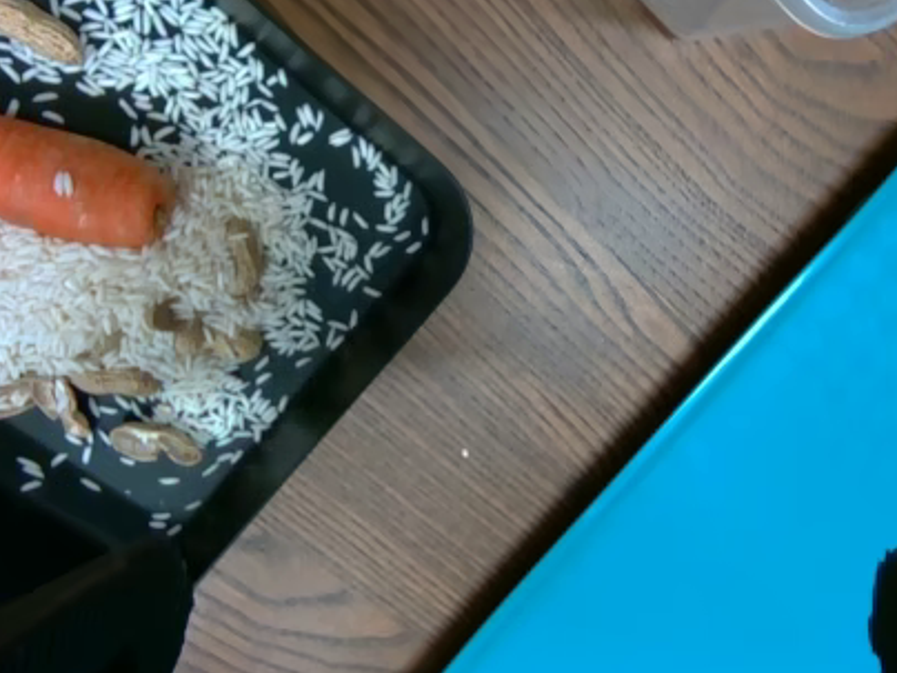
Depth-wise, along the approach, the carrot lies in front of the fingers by 4.9 in.
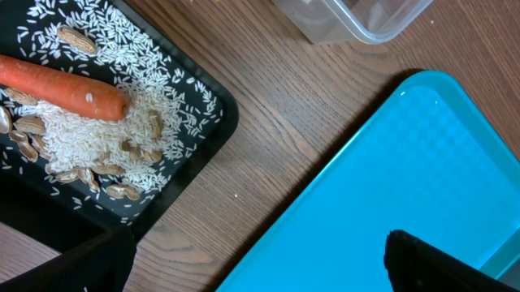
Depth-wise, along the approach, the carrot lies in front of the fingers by 4.9 in.
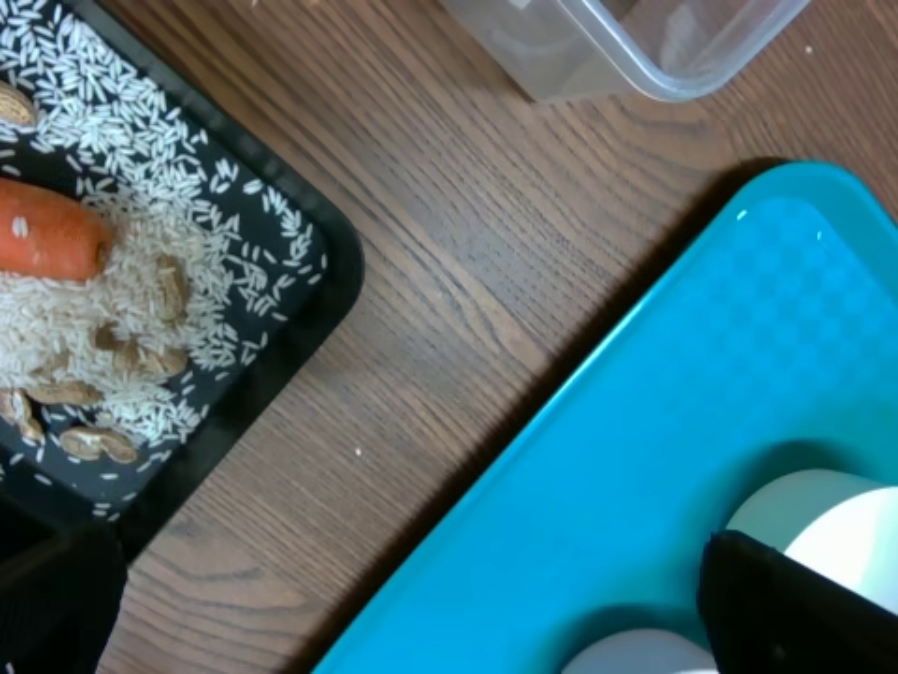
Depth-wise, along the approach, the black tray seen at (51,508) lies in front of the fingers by 4.8 in.
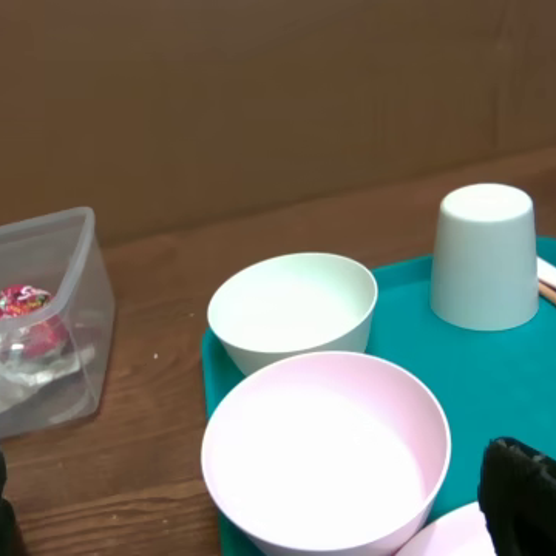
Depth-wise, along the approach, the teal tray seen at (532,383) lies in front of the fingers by 6.8 in.
